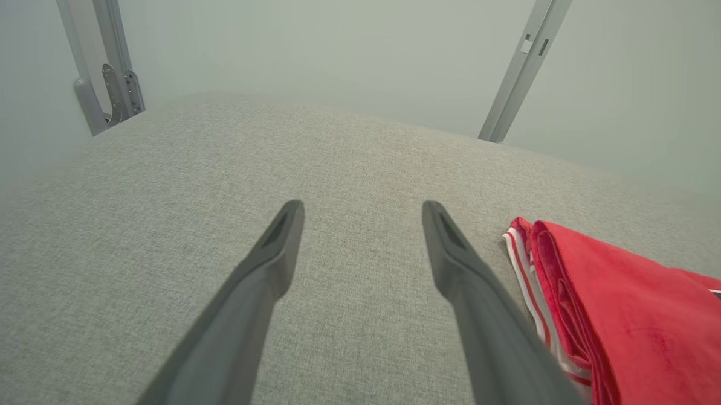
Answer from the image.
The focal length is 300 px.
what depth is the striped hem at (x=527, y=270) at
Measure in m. 0.229
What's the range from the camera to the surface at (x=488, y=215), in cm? 27.8
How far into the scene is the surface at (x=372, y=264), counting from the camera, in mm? 214
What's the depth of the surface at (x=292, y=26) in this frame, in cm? 62.6
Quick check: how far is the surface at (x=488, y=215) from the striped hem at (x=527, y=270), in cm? 6.4
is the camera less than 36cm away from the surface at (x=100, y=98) no
